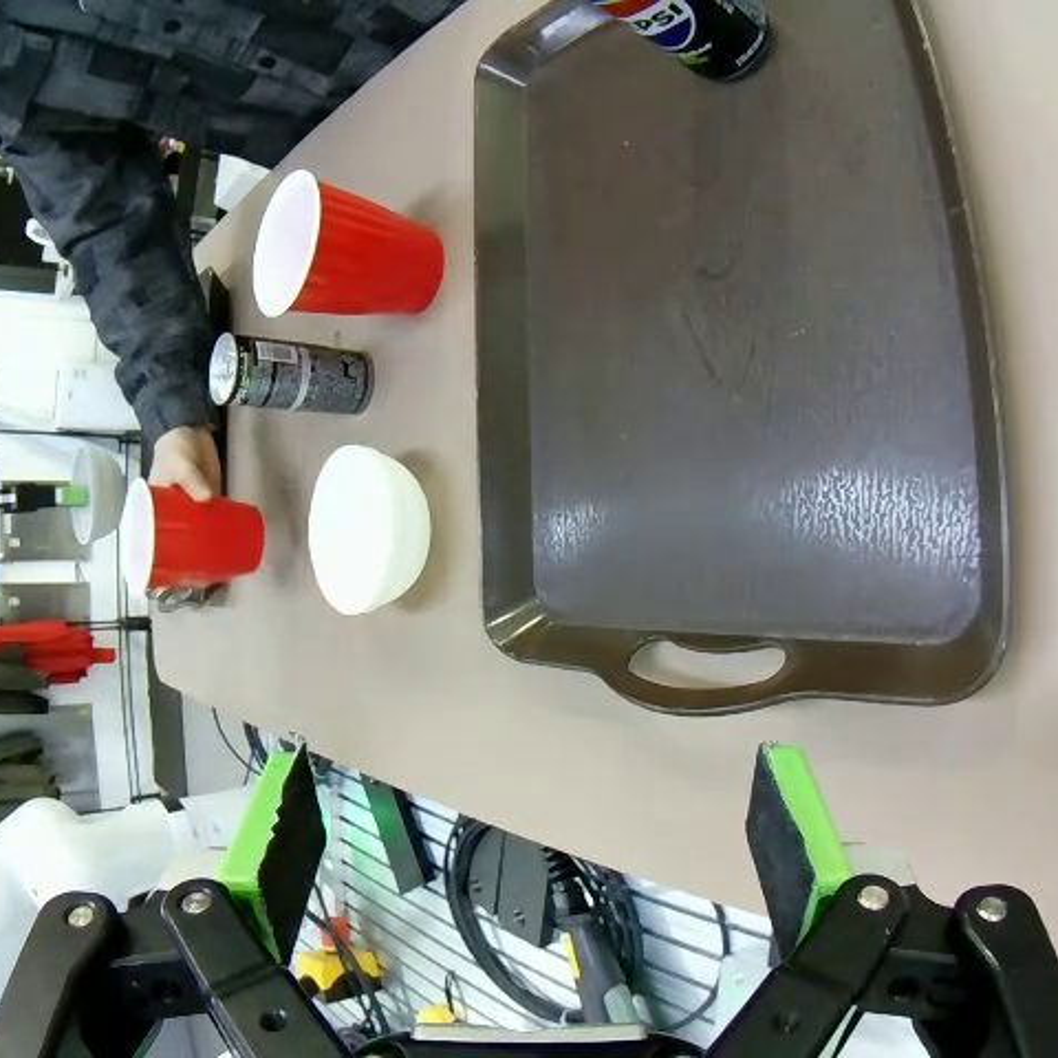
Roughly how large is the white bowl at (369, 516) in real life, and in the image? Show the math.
True size ~ 10.5 cm
Edges: (369, 448), (369, 611)
Size in pixels = 611 - 448 = 163 px
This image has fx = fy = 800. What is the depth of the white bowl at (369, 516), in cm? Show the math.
Distance from the camera = focal length * true size / size in pixels = 800 * 10.5 / 163 = 51.5 cm
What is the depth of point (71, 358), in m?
3.693
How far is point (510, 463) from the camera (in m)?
0.453
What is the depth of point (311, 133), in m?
0.702
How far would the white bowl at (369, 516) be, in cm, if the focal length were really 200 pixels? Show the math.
Distance from the camera = focal length * true size / size in pixels = 200 * 10.5 / 163 = 12.9 cm
